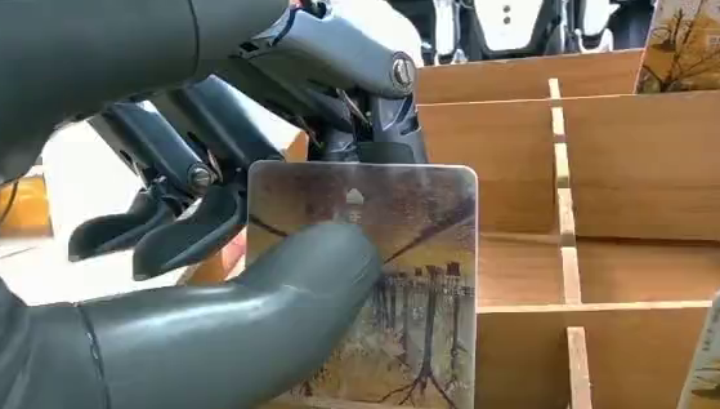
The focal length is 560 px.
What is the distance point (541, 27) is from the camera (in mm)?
2049

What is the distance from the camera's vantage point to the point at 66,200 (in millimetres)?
593

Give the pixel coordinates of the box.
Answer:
(716, 177)

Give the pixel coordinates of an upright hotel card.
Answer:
[421, 288]

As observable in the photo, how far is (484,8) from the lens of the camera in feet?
6.712

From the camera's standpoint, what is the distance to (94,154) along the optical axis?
2.064 feet
